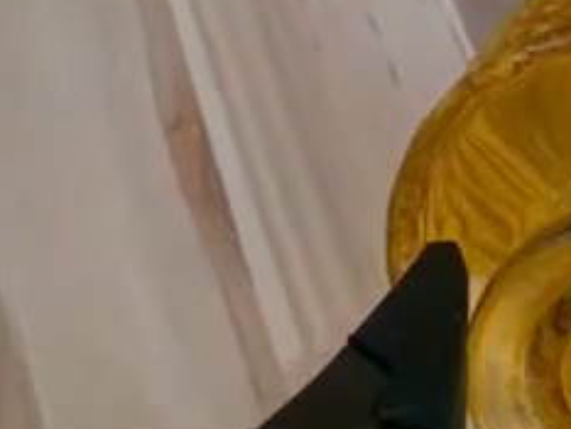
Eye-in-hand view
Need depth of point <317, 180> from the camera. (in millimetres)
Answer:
around 231 mm
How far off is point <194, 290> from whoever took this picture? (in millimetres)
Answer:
around 253 mm
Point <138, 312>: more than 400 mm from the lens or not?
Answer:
no
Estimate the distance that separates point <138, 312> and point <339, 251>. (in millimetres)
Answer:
around 74 mm
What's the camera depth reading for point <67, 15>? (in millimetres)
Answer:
around 292 mm
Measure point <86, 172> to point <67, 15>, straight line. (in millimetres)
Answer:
around 57 mm
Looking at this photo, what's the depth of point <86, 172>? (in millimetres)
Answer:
around 282 mm
